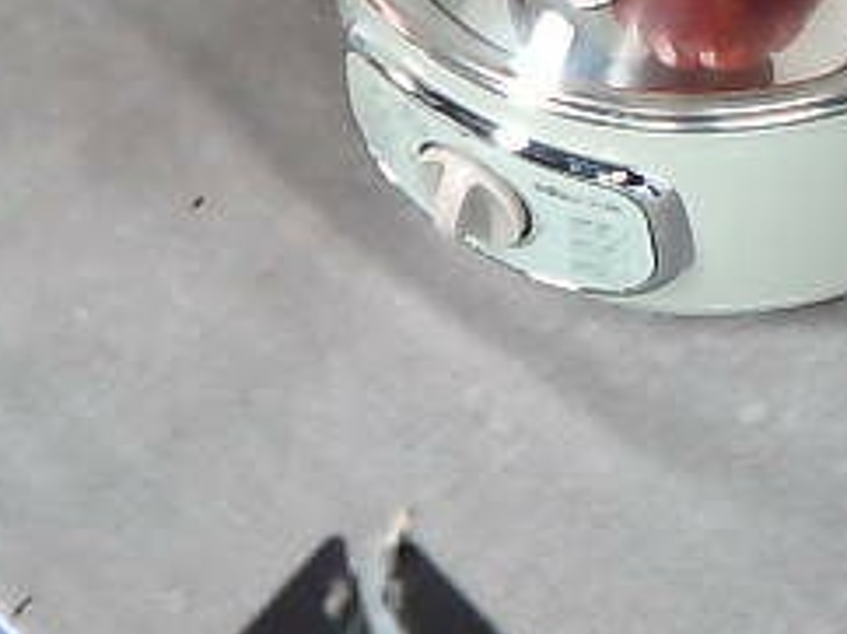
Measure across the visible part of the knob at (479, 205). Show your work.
Real span: about 3.4 cm
Edges: (424, 178), (527, 229)
Span in the image = sqrt((527 - 424)^2 + (229 - 178)^2) = 115 px
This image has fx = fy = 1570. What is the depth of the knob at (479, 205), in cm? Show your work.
Distance from the camera = focal length * real span / span in the image = 1570 * 3.4 / 115 = 46.4 cm
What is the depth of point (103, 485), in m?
0.541
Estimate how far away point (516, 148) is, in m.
0.436
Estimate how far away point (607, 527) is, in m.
0.504
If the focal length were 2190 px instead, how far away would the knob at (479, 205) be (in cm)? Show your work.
Distance from the camera = focal length * real span / span in the image = 2190 * 3.4 / 115 = 64.7 cm
